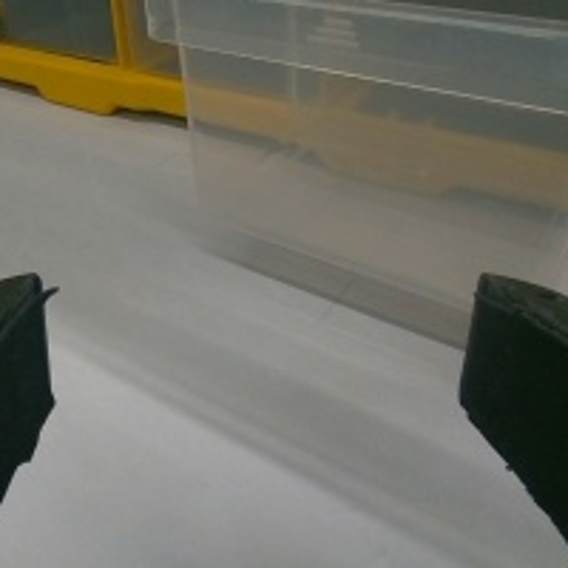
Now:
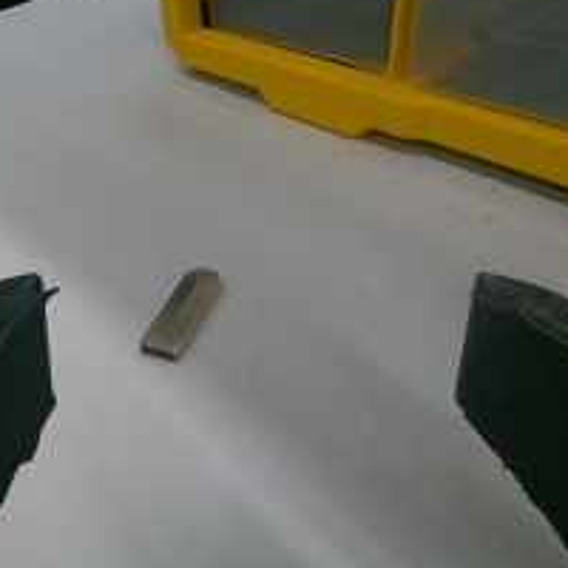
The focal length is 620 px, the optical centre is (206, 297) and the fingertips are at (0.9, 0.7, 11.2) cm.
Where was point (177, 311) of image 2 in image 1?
out of view
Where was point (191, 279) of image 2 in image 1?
out of view
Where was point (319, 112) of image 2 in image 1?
[79, 97]
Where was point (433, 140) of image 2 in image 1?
[157, 109]
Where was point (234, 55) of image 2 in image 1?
[16, 61]
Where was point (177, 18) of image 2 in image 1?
out of view
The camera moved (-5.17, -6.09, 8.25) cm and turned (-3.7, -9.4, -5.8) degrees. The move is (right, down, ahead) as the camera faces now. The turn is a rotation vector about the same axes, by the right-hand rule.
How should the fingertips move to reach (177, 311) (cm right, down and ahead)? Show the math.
In image 1: out of view, so can't triangulate
Estimated depth ≈ 19.2 cm
Right of the camera = (x - centre x) * depth / focal length = (177 - 206) * 19.2 / 620 = -0.9 cm
Down from the camera = (y - centre y) * depth / focal length = (311 - 297) * 19.2 / 620 = 0.4 cm
Offset = (right, down, depth) - fingertips = (-0.9, 0.4, 19.2) - (0.9, 0.7, 11.2) = (-1.8, -0.3, 8.0) cm
Between the fingers? no
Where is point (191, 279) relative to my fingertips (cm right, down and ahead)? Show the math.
In image 1: out of view, so can't triangulate
Estimated depth ≈ 20.2 cm
Right of the camera = (x - centre x) * depth / focal length = (191 - 206) * 20.2 / 620 = -0.5 cm
Down from the camera = (y - centre y) * depth / focal length = (279 - 297) * 20.2 / 620 = -0.6 cm
Offset = (right, down, depth) - fingertips = (-0.5, -0.6, 20.2) - (0.9, 0.7, 11.2) = (-1.4, -1.3, 9.0) cm
Between the fingers? no
